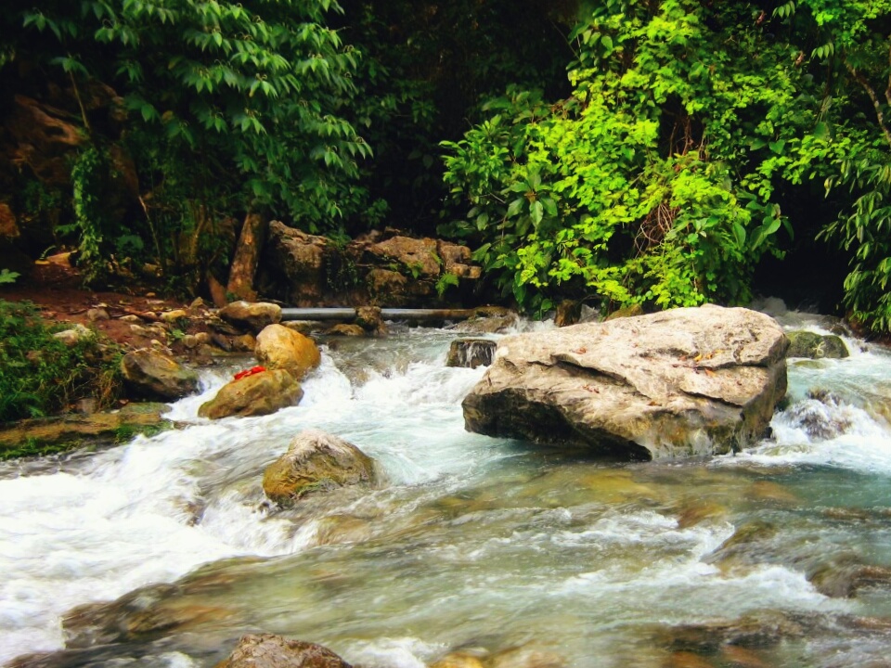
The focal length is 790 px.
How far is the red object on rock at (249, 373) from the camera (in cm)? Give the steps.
Opposite edges: (233, 377), (264, 367)
Actual size ≈ 31.9 cm
Apparent size = √((264 − 233)² + (377 − 367)²) = 33 px
Distance from the camera = focal length × actual size / apparent size = 790 × 31.9 / 33 = 763.7 cm
